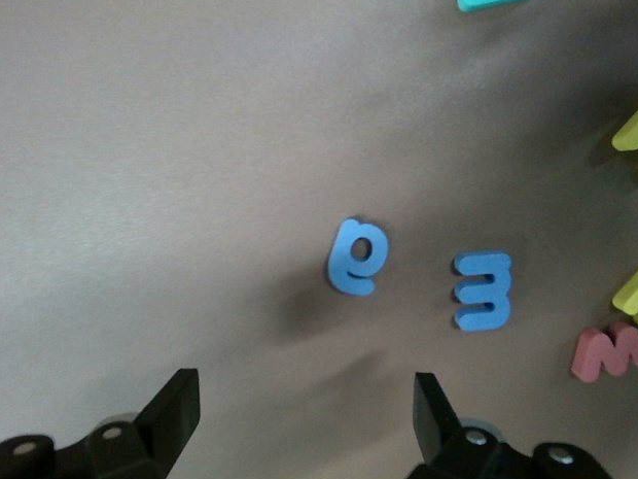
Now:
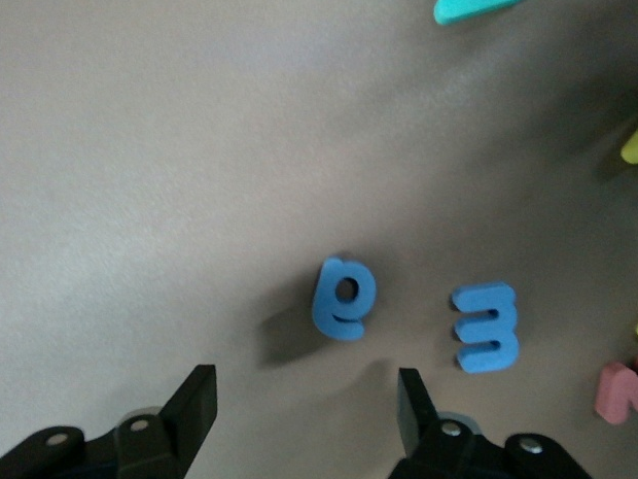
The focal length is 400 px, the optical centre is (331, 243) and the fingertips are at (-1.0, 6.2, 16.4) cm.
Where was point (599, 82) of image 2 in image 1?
[600, 77]
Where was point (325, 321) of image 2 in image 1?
[340, 277]
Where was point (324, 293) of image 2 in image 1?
[340, 251]
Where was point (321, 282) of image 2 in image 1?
[338, 241]
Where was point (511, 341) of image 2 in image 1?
[504, 304]
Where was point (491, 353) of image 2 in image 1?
[485, 314]
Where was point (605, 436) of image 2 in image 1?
[578, 393]
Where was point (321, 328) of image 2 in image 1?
[336, 283]
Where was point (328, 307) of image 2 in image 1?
[344, 264]
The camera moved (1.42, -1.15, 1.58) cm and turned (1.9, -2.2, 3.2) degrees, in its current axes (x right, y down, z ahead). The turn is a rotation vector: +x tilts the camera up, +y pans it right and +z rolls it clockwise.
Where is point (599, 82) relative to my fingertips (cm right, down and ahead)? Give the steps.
Match in image 1: (600, 77)
Lens distortion: small, but the shift is too small to rely on once the turn is undone
Depth by eye ≈ 15.4 cm
Right of the camera = (x − centre x) × depth ÷ focal length = (599 − 331) × 15.4 ÷ 400 = 10.3 cm
Down from the camera = (y − centre y) × depth ÷ focal length = (82 − 243) × 15.4 ÷ 400 = -6.2 cm
From the fingertips = (right, down, depth) − fingertips = (10.3, -6.2, 15.4) − (-1.0, 6.2, 16.4) = (11.3, -12.4, -1.0) cm
Between the fingers? no
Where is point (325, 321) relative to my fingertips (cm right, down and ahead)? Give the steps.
Match in image 1: (340, 277)
Lens distortion: small
Corrected for the turn = (340, 277) rotated by (-1.9, 2.2, -3.2) degrees = (358, 289)
Parallax in x = 358 − 325 = 33 px
Pixels from centre = 358 − 331 = 27 px
Depth = (focal length × move right − pixels from centre × move ahead) ÷ parallax = (400 × 1.42 − 27 × 1.58) ÷ 33 = (568 − 42.66) ÷ 33 = 525.34 ÷ 33 = 15.9 cm
Right of the camera = (x − centre x) × depth ÷ focal length = (325 − 331) × 15.9 ÷ 400 = -0.2 cm
Down from the camera = (y − centre y) × depth ÷ focal length = (321 − 243) × 15.9 ÷ 400 = 3.1 cm
From the fingertips = (right, down, depth) − fingertips = (-0.2, 3.1, 15.9) − (-1.0, 6.2, 16.4) = (0.8, -3.1, -0.5) cm
Between the fingers? no
